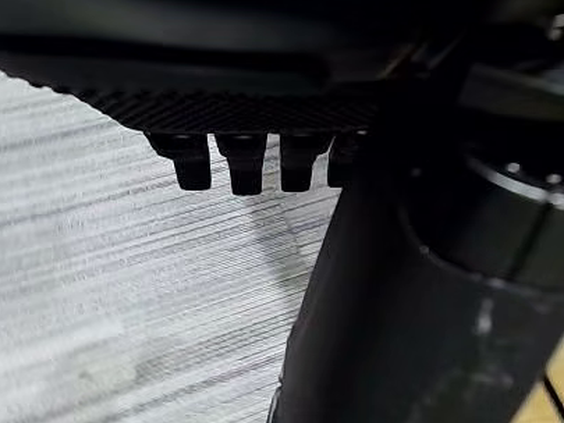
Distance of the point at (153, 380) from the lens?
~54.6 centimeters.
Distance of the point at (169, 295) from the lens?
~60.0 centimeters.
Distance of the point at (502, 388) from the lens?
~5.9 centimeters.
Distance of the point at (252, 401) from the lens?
~54.8 centimeters.
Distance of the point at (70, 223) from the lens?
~63.4 centimeters.
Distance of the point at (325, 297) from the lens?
~6.7 centimeters.
